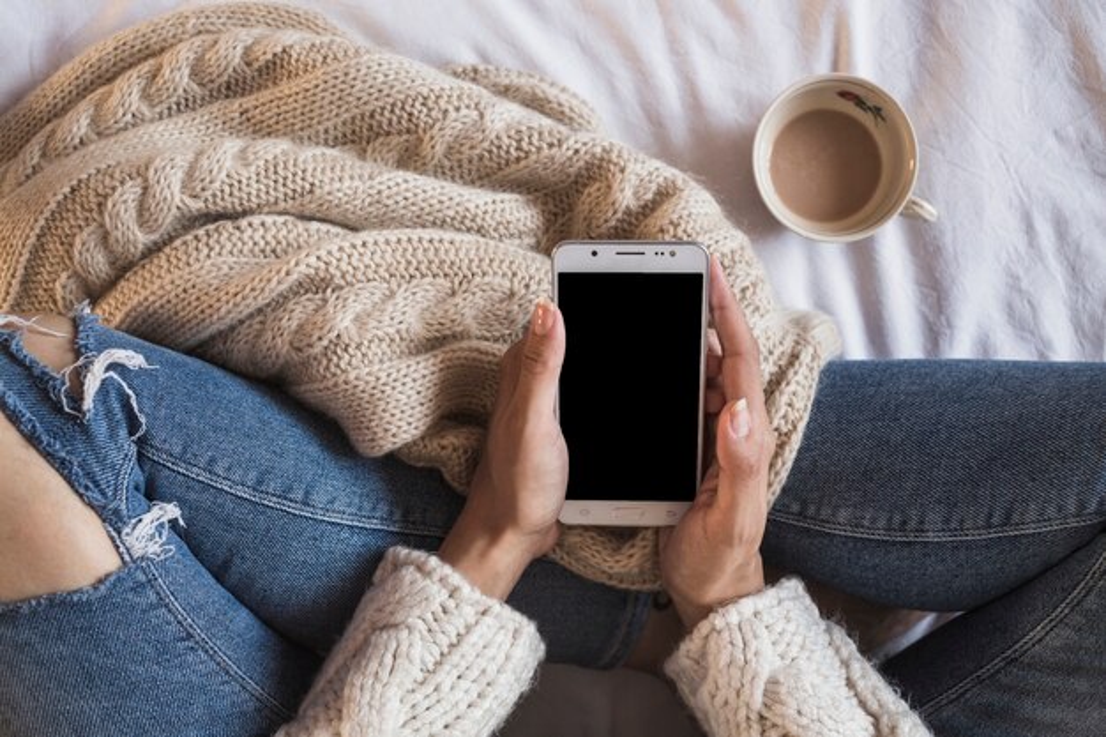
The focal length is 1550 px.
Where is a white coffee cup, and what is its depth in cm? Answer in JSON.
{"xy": [886, 145], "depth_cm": 87.0}
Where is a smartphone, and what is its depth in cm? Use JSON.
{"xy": [631, 379], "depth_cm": 76.8}
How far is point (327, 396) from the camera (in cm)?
76.6
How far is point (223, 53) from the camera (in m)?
0.804
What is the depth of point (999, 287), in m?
0.901
